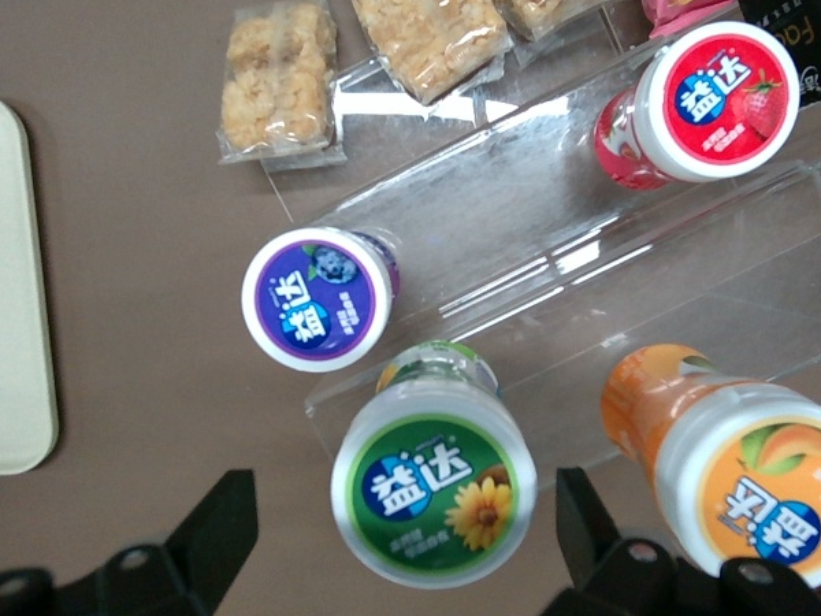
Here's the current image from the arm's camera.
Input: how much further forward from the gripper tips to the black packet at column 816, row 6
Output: 8.2 centimetres
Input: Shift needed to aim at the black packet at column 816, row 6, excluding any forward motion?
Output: right 16.2 centimetres, then up 16.2 centimetres
